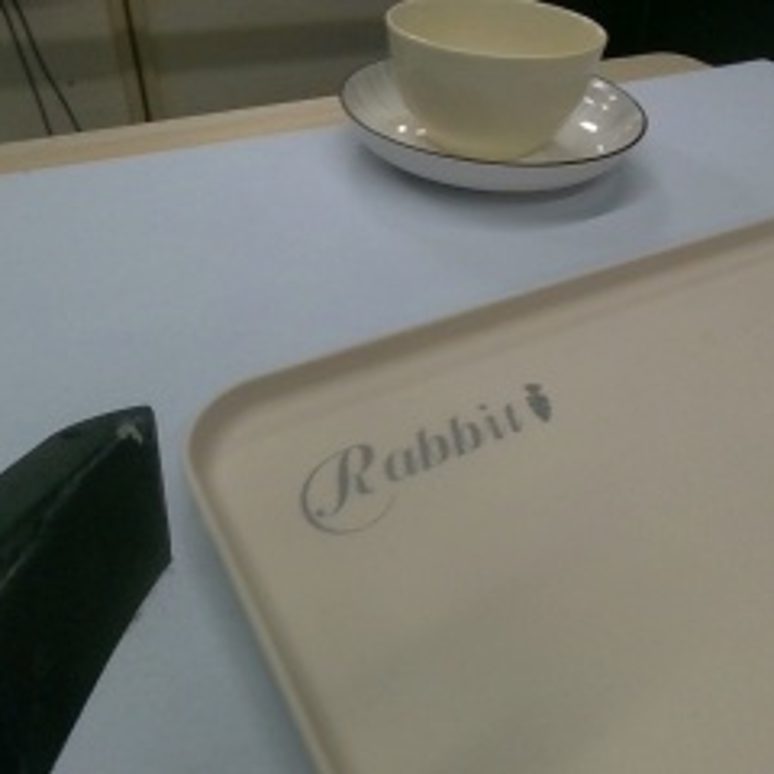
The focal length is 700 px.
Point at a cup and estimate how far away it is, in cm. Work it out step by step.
Pixel: (524, 66)
Endpoints: (395, 80), (588, 80)
Apparent size = 588 − 395 = 193 px
Actual size ≈ 10.3 cm
Distance from the camera = focal length × actual size ÷ apparent size = 700 × 10.3 ÷ 193 = 37.4 cm
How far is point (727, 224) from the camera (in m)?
0.385
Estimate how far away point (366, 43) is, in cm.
159.7
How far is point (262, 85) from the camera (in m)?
1.534
